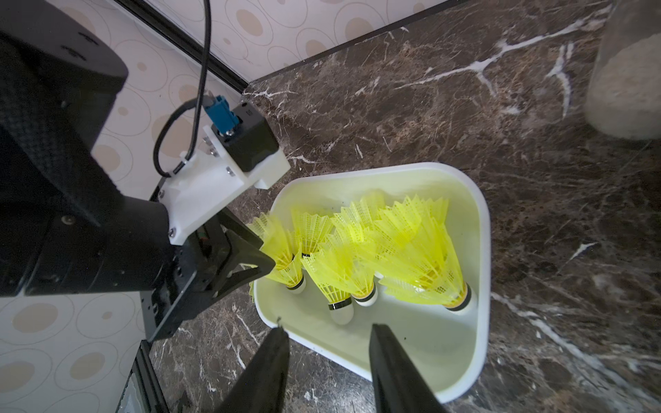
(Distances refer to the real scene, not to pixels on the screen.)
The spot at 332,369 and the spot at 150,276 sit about 21.4 centimetres from each other.
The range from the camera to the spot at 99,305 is 55.5 centimetres.
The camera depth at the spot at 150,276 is 14.6 centimetres.
